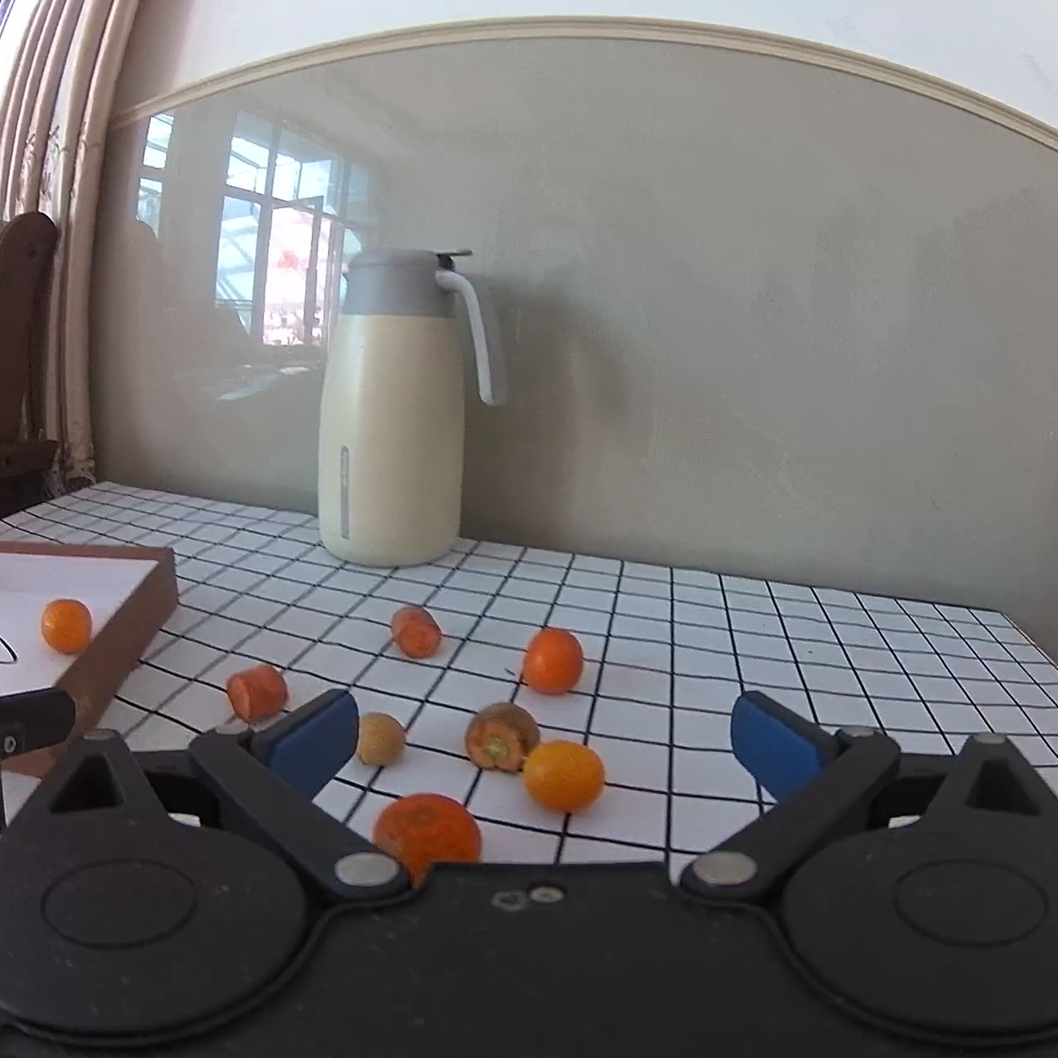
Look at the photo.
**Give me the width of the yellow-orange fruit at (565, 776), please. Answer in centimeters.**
3.7

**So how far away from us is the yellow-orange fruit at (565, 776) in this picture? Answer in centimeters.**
25.9

